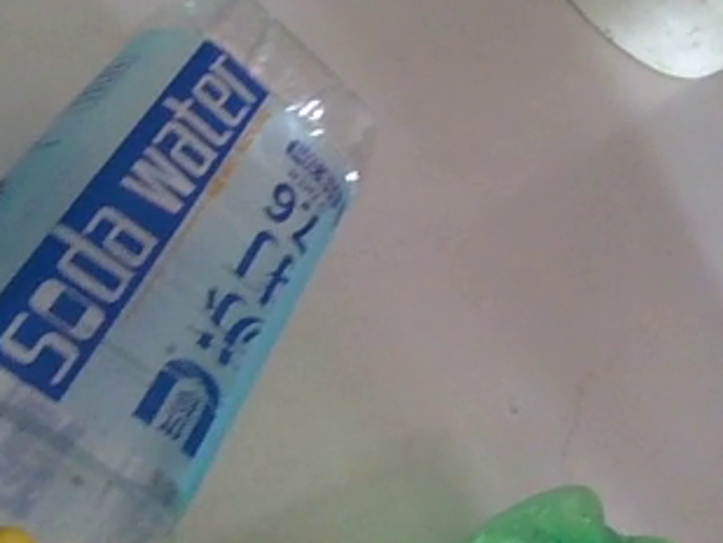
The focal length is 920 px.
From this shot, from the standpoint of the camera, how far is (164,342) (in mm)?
156

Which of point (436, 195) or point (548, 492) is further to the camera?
point (436, 195)

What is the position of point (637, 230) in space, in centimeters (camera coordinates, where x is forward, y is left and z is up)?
(36.4, -11.3, 1.7)

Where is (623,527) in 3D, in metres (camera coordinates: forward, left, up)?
(0.301, -0.087, -0.085)

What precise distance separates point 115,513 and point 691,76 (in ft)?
1.210

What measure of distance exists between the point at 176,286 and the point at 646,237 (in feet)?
0.837

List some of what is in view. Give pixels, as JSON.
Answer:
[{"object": "soda water bottle", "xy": [118, 305]}]

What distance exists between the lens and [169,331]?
157 mm

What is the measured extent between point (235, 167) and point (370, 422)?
3.91 inches

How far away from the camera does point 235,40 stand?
185 millimetres

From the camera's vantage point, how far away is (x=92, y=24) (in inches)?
9.26

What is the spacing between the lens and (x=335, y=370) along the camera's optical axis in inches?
9.77

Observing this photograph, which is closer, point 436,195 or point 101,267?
point 101,267

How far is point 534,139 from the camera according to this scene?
1.114 feet

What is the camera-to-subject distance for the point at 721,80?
465 millimetres

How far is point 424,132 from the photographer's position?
301 millimetres
